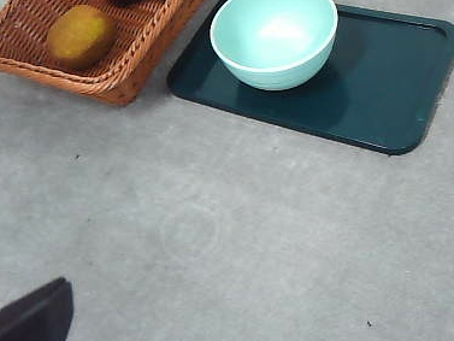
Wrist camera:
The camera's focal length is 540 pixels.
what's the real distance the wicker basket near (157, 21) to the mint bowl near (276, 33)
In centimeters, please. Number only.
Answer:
12
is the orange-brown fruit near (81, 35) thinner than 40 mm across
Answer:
No
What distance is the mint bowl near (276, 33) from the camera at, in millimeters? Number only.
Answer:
549
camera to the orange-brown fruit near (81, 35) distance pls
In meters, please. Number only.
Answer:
0.55
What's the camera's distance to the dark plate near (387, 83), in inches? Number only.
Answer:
20
